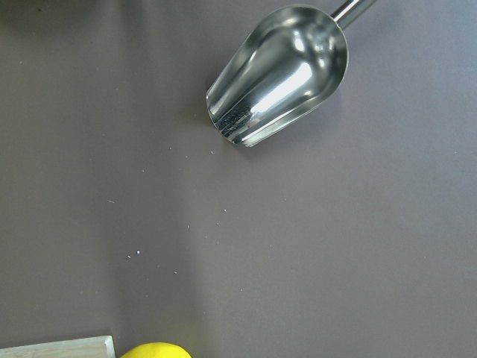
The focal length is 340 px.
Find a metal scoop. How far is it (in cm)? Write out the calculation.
Position in the image: (279, 74)
Edges: (252, 31), (332, 94)
Apparent span = √((332 − 252)² + (94 − 31)²) = 102 px
Real span ≈ 9.7 cm
Distance from the camera = focal length × real span ÷ apparent span = 340 × 9.7 ÷ 102 = 32.3 cm
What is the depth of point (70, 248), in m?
0.37
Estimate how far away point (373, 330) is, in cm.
37.1
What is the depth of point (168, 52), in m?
0.36
